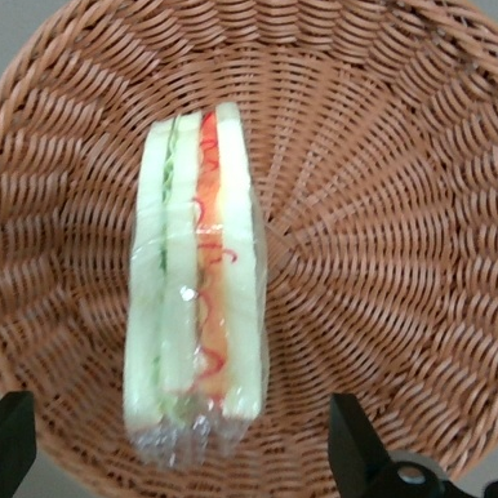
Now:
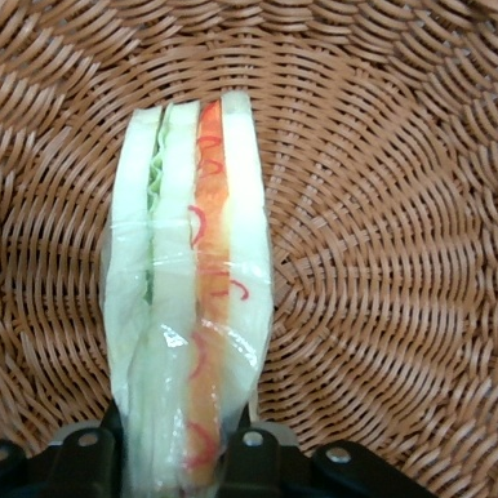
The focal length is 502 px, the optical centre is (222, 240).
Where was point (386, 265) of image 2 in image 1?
[371, 232]
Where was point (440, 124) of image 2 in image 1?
[414, 111]
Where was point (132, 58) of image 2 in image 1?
[155, 74]
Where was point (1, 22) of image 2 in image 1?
[54, 60]
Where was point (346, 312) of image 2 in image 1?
[339, 272]
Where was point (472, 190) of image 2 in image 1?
[444, 165]
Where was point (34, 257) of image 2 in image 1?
[86, 239]
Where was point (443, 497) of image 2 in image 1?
[423, 419]
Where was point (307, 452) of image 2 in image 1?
[314, 388]
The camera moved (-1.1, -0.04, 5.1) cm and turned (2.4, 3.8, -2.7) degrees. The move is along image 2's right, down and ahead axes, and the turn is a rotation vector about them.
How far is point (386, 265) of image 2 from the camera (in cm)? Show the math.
Match in image 1: (371, 232)
Lens distortion: small
Without the rotation = (371, 232) rotated by (-2.4, -3.8, 2.7) degrees = (335, 259)
Shift in x = 335 - 386 = -51 px
Pixels from centre = 335 - 222 = 113 px
Depth = (focal length × move right - pixels from centre × move ahead) / shift = (502 × (-1.1) - 113 × 5.1) / (-51) = (-552.2 - 576.3) / (-51) = -1128.5 / (-51) = 22.1 cm
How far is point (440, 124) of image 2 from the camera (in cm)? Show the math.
Match in image 1: (414, 111)
Lens distortion: small
Without the rotation = (414, 111) rotated by (-2.4, -3.8, 2.7) degrees = (380, 144)
Shift in x = 380 - 440 = -60 px
Pixels from centre = 380 - 222 = 158 px
Depth = (focal length × move right - pixels from centre × move ahead) / shift = (502 × (-1.1) - 158 × 5.1) / (-60) = (-552.2 - 805.8) / (-60) = -1358 / (-60) = 22.6 cm
